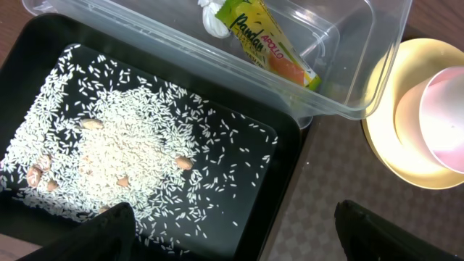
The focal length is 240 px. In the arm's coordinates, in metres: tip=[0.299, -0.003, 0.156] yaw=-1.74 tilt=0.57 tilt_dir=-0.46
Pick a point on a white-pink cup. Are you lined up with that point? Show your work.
White-pink cup: at (429, 115)
Spot straight below the gripper: (204, 174)
Gap right in the image ≈ 0.271 m
Gap up in the image ≈ 0.072 m
Image right, in the arm's axes = (cos(yaw), sin(yaw)) = (cos(-1.74), sin(-1.74)) = (-0.168, -0.986)
Image up, in the arm's axes = (-sin(yaw), cos(yaw)) = (0.986, -0.168)
Move = gap right × image right + gap up × image up = 0.271 × (-0.168, -0.986) + 0.072 × (0.986, -0.168) = (0.025, -0.279) m
Target = tip + move = (0.299, -0.003) + (0.025, -0.279) = (0.324, -0.282) m
Length of the move = √(0.025² + (-0.279)²) = 0.280 m
Lined up (within 0.02 m)? 0.280 ≥ 0.02, so no
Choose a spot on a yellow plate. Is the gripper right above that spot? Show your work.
Yellow plate: at (425, 55)
Spot straight below the gripper: (204, 174)
Gap right in the image ≈ 0.286 m
Gap up in the image ≈ 0.154 m
Image right, in the arm's axes = (cos(yaw), sin(yaw)) = (cos(-1.74), sin(-1.74)) = (-0.168, -0.986)
Image up, in the arm's axes = (-sin(yaw), cos(yaw)) = (0.986, -0.168)
Move = gap right × image right + gap up × image up = 0.286 × (-0.168, -0.986) + 0.154 × (0.986, -0.168) = (0.104, -0.308) m
Target = tip + move = (0.299, -0.003) + (0.104, -0.308) = (0.403, -0.311) m
Length of the move = √(0.104² + (-0.308)²) = 0.325 m
Lined up (within 0.02 m)? 0.325 ≥ 0.02, so no
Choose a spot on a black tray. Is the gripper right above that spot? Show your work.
Black tray: at (52, 32)
Spot straight below the gripper: (204, 174)
Gap right in the image ≈ -0.147 m
Gap up in the image ≈ 0.137 m
Image right, in the arm's axes = (cos(yaw), sin(yaw)) = (cos(-1.74), sin(-1.74)) = (-0.168, -0.986)
Image up, in the arm's axes = (-sin(yaw), cos(yaw)) = (0.986, -0.168)
Move = gap right × image right + gap up × image up = -0.147 × (-0.168, -0.986) + 0.137 × (0.986, -0.168) = (0.160, 0.122) m
Target = tip + move = (0.299, -0.003) + (0.160, 0.122) = (0.459, 0.119) m
Length of the move = √(0.160² + 0.122²) = 0.201 m
Lined up (within 0.02 m)? 0.201 ≥ 0.02, so no
